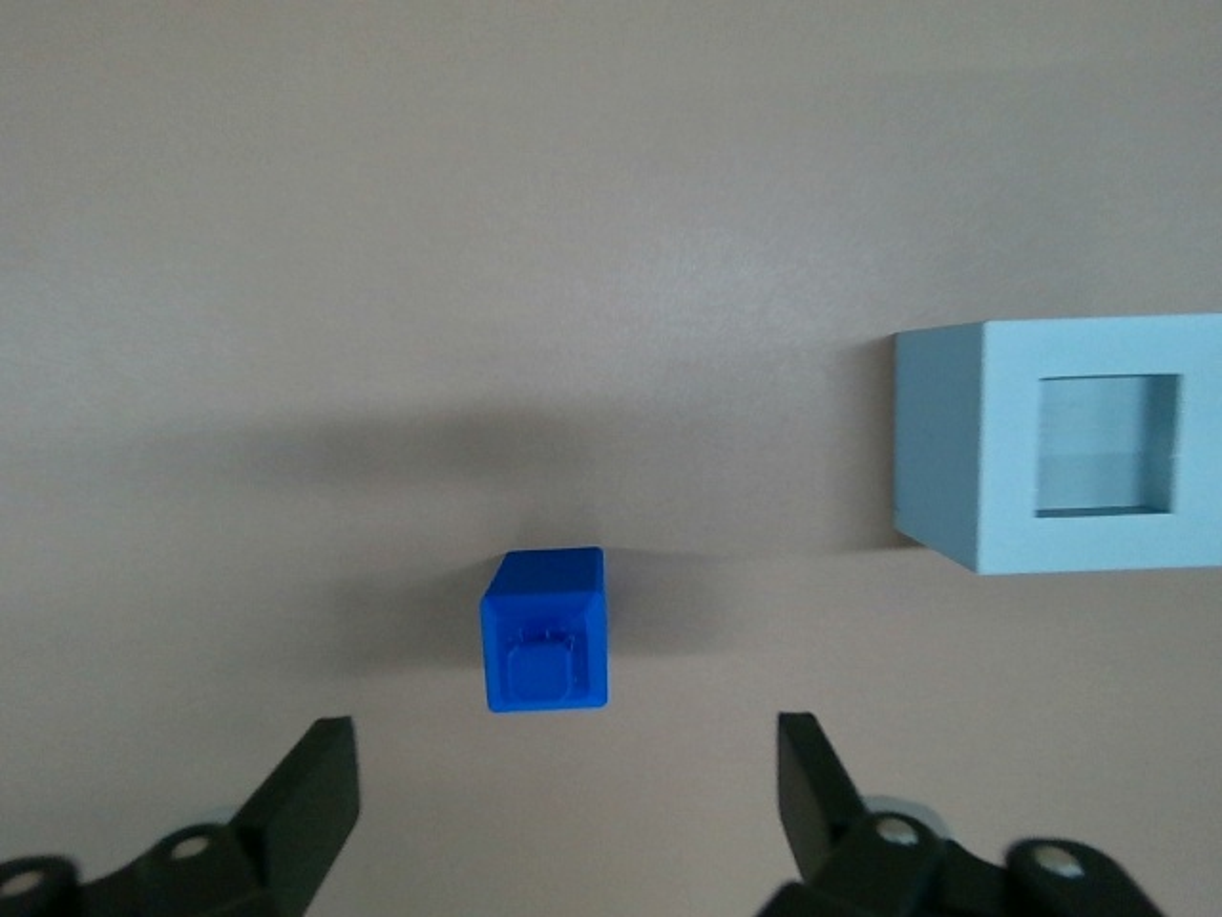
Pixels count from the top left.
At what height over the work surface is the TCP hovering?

18.1 centimetres

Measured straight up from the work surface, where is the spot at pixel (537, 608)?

7.0 centimetres

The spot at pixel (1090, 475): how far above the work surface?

7.2 centimetres

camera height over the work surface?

32.9 centimetres

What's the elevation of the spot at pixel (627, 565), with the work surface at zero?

0.0 centimetres

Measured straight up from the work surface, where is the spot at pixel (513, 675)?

7.5 centimetres

